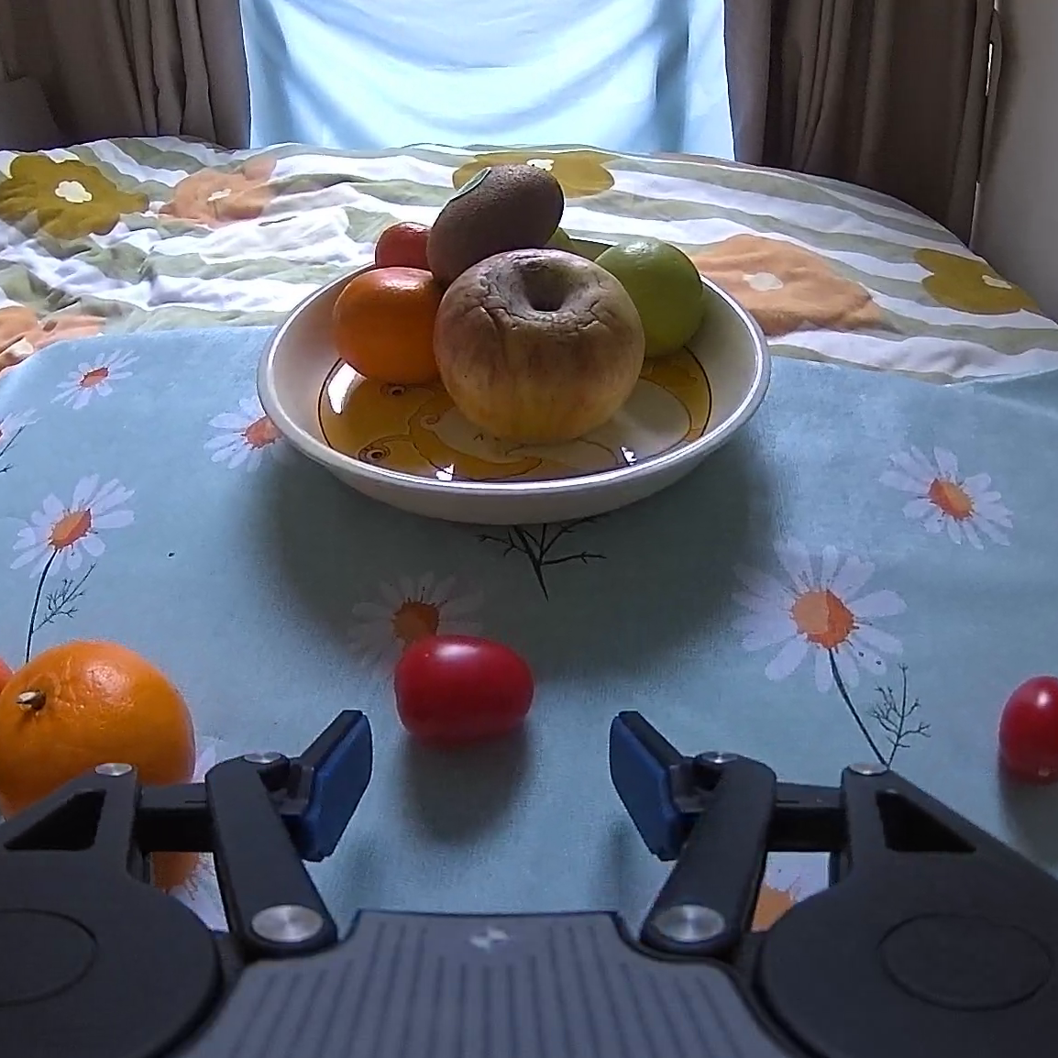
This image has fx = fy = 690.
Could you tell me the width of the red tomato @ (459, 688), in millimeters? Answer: 35mm
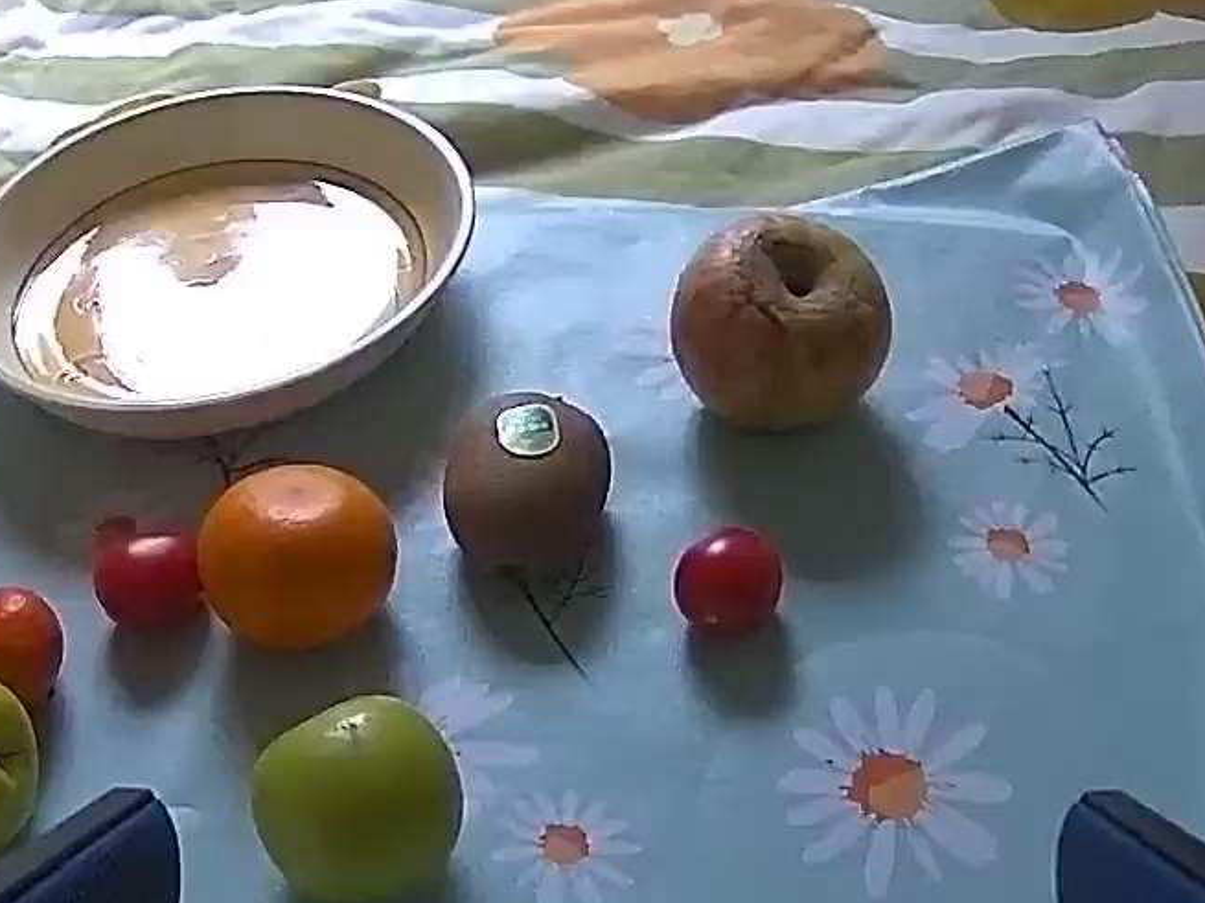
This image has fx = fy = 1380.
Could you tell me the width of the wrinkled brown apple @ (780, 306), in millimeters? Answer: 70mm
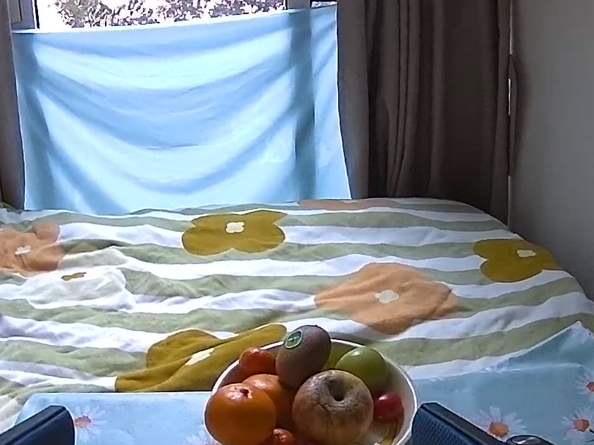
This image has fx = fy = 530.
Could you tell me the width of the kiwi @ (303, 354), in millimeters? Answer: 43mm
